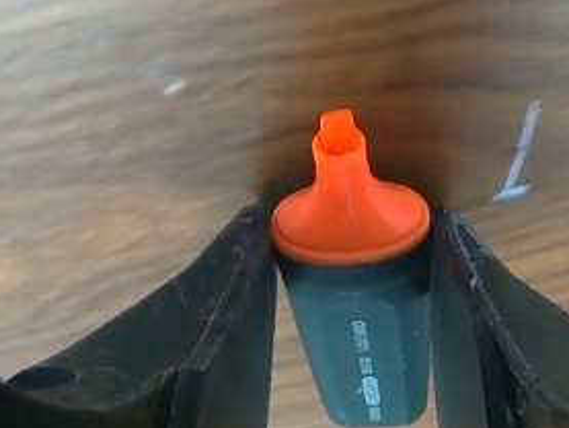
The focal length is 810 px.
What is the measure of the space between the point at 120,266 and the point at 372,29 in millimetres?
78

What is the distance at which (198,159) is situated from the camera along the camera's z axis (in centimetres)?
14.5

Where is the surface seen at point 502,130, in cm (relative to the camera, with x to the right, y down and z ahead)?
(3.7, -1.4, 13.5)

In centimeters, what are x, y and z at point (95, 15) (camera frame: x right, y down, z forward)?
(-2.9, -3.0, 12.3)

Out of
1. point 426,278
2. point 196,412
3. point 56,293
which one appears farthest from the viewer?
point 56,293

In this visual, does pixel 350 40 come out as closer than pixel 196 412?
No

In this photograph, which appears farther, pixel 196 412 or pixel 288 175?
pixel 288 175

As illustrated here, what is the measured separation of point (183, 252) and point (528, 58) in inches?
3.10

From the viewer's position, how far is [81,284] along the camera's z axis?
17.6 cm

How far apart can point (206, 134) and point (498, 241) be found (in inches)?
2.41

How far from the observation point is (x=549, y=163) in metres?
0.14

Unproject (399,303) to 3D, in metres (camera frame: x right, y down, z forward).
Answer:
(0.020, 0.016, 0.144)

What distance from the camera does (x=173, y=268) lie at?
170 mm

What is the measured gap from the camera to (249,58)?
127 mm

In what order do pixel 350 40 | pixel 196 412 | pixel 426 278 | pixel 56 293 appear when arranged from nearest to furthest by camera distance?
1. pixel 196 412
2. pixel 350 40
3. pixel 426 278
4. pixel 56 293

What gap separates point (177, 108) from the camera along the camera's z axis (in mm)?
136

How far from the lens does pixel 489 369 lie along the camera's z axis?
7.8 cm

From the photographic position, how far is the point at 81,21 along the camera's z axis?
12.4cm

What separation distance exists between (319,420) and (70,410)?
0.18 meters

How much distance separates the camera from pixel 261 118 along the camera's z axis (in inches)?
5.38

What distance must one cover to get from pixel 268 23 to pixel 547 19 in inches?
1.68

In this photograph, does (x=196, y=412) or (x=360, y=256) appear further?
(x=360, y=256)
